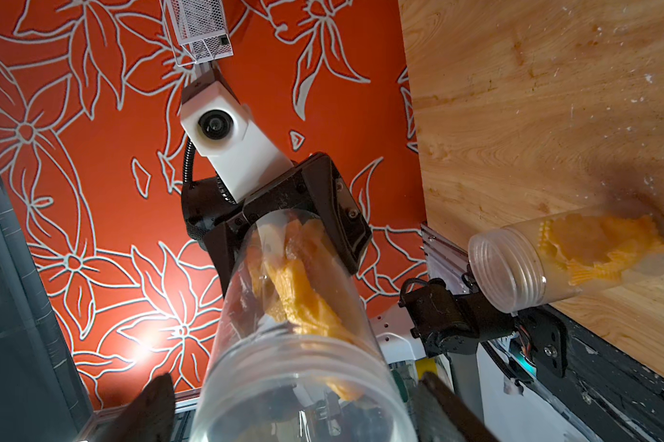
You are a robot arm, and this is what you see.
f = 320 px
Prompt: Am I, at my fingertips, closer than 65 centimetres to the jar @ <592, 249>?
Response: yes

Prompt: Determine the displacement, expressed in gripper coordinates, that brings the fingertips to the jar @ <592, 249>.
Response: 22.9 centimetres right, 5.1 centimetres down, 15.0 centimetres forward

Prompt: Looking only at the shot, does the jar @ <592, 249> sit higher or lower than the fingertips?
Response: higher

